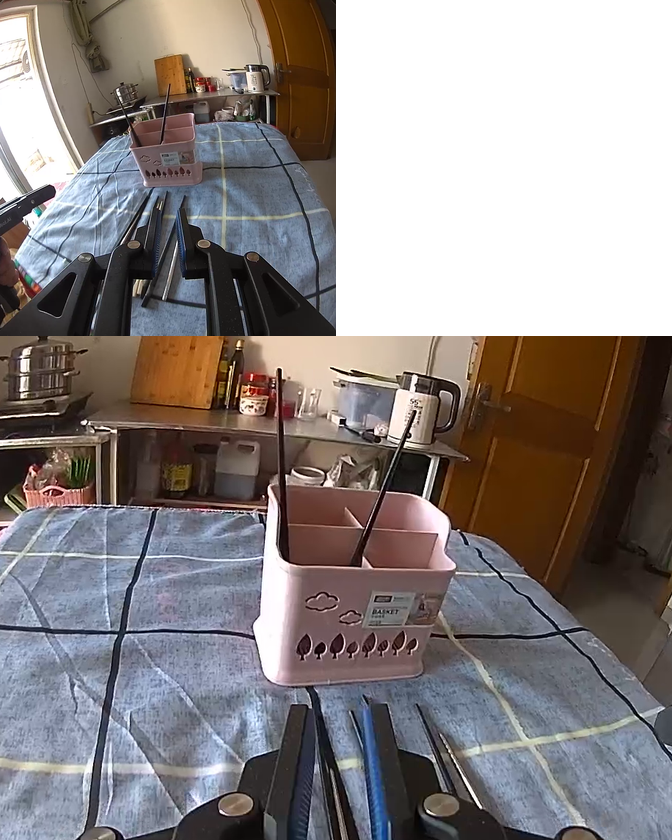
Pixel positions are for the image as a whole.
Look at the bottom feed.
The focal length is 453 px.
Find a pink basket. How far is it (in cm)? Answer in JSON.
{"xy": [353, 613], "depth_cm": 35.3}
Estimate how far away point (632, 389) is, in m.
1.528
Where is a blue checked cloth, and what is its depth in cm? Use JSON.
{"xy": [56, 675], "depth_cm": 31.1}
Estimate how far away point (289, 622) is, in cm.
34.4
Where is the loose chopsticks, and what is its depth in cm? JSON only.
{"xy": [349, 829], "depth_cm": 25.8}
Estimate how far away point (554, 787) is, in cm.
30.8
